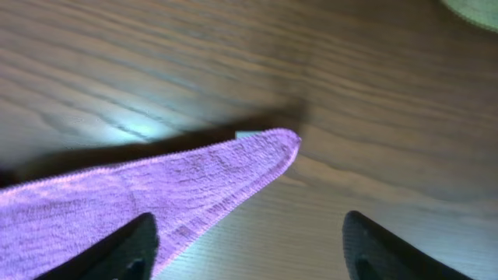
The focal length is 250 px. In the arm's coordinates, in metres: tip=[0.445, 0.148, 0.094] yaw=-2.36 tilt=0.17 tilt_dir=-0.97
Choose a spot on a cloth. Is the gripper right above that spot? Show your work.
Cloth: at (63, 211)
Spot straight below the gripper: (243, 151)
Gap right in the image ≈ -0.141 m
Gap up in the image ≈ -0.050 m
Image right, in the arm's axes = (cos(yaw), sin(yaw)) = (cos(-2.36), sin(-2.36)) = (-0.710, -0.704)
Image up, in the arm's axes = (-sin(yaw), cos(yaw)) = (0.704, -0.710)
Move = gap right × image right + gap up × image up = -0.141 × (-0.710, -0.704) + (-0.050) × (0.704, -0.710) = (0.065, 0.135) m
New position = tip + move = (0.445, 0.148) + (0.065, 0.135) = (0.510, 0.283) m
Distance to move = √(0.065² + 0.135²) = 0.150 m
Lined up (within 0.02 m)? 0.150 ≥ 0.02, so no
